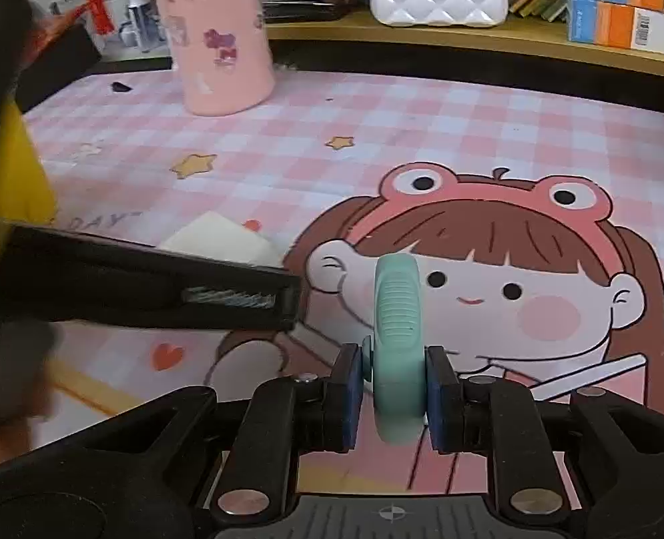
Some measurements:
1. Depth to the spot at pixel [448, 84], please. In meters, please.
Somewhere near 0.404 m.
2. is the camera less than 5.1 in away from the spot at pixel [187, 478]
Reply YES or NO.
YES.
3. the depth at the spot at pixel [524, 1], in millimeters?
389 mm or so.
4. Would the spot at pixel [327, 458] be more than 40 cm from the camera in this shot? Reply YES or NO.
NO.
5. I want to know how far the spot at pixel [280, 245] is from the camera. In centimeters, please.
Looks like 27.4 cm.
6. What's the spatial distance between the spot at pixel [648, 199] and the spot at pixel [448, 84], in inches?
Roughly 8.3 in.
